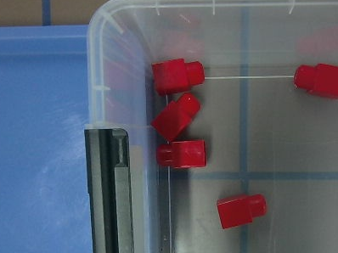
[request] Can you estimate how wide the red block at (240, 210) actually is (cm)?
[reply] About 3.4 cm.
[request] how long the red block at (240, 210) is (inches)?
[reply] About 2.3 in.
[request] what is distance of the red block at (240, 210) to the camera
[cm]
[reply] About 45.4 cm.
